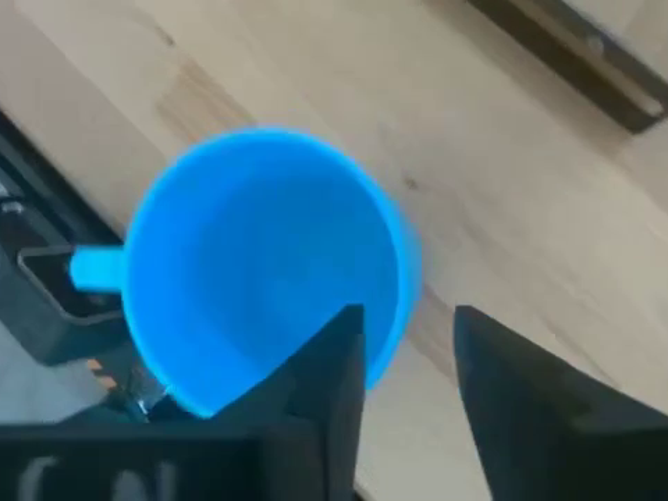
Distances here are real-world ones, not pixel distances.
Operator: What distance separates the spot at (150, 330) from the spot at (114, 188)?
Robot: Approximately 14.2 cm.
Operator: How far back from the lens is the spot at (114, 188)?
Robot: About 25.2 cm from the camera.
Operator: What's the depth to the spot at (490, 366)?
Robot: It's roughly 8.1 cm from the lens.
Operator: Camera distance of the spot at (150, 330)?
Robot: The spot at (150, 330) sits about 13.9 cm away.
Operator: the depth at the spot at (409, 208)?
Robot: 20.7 cm, roughly.
